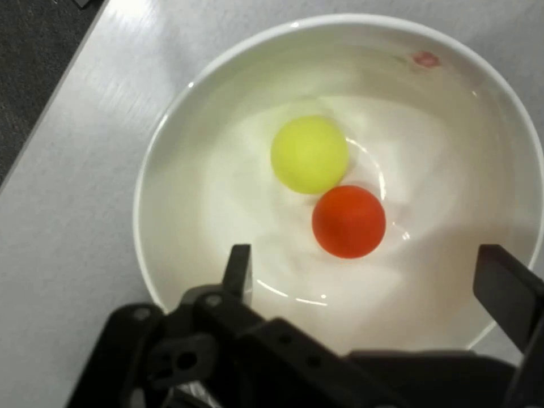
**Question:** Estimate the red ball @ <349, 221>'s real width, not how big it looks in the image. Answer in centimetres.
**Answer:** 3.8 centimetres

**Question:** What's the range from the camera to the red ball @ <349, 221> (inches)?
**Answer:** 8.4 inches

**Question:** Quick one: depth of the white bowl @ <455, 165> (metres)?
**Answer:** 0.209 metres

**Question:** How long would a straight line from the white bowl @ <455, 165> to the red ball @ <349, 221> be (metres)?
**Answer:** 0.060 metres

